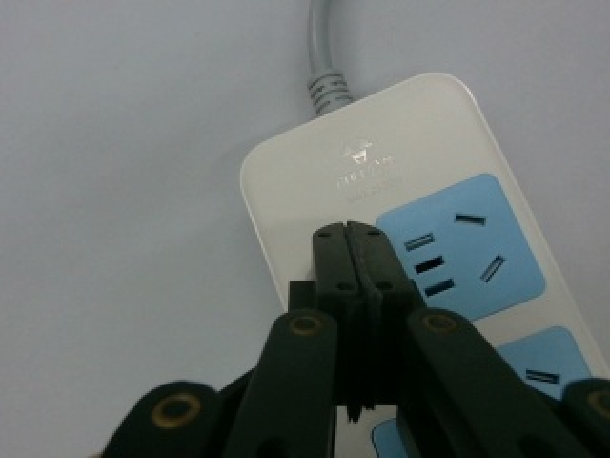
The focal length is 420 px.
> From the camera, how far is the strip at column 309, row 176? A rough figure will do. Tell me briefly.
0.12 m.
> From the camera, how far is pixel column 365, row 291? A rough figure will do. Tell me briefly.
0.08 m.
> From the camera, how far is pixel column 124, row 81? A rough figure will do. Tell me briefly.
0.17 m.
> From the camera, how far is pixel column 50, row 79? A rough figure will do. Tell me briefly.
0.17 m.
